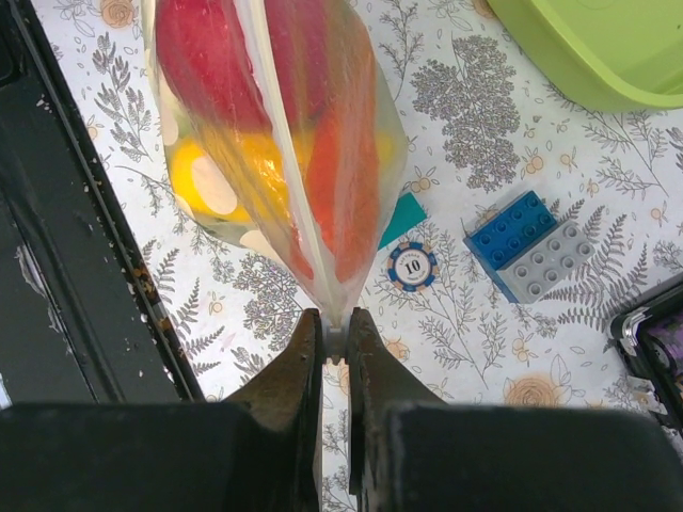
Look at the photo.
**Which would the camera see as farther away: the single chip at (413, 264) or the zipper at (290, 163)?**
The single chip.

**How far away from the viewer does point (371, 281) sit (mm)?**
370 mm.

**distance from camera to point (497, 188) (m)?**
0.378 m.

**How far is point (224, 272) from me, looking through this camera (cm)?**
36.6 cm.

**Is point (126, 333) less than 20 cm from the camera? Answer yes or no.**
No.

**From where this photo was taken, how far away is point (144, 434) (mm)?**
33 mm.

